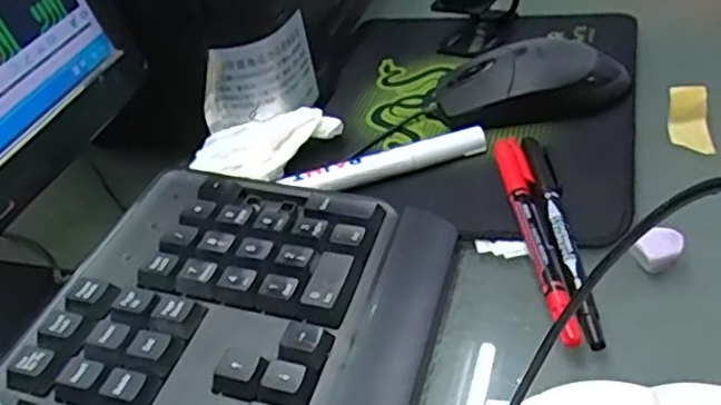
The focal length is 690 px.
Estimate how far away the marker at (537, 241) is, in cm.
33.0
